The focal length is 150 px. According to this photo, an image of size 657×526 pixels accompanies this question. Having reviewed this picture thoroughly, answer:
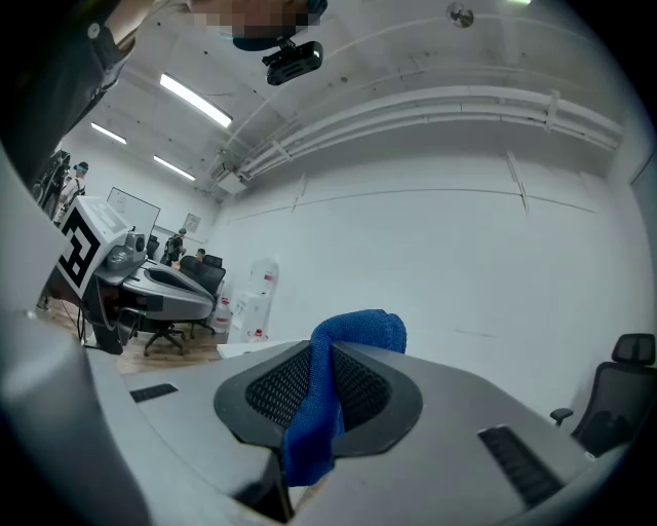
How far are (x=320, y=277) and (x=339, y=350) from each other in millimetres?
1434

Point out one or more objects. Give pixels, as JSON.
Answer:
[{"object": "cloth", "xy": [326, 396]}]

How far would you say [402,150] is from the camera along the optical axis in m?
1.41

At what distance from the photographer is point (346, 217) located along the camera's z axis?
1.56 m

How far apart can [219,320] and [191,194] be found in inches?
166.82

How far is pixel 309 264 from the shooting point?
1.65 m

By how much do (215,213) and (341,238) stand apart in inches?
198.35

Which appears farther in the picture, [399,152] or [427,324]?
[399,152]

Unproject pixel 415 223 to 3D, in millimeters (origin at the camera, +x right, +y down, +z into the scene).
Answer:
(720, -324, 1153)

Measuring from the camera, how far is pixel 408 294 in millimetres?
1048

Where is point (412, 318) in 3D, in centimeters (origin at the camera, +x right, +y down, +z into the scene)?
(59.8, 39.3, 98.2)

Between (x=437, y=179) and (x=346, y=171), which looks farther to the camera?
(x=346, y=171)

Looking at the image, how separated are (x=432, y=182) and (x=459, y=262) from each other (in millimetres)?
758

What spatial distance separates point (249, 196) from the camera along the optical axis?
326.0 centimetres

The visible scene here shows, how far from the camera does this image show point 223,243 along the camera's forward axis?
3329 mm

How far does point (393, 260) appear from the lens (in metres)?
1.18

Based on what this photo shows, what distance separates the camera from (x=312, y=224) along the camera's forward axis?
5.924ft

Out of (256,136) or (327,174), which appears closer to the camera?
(327,174)
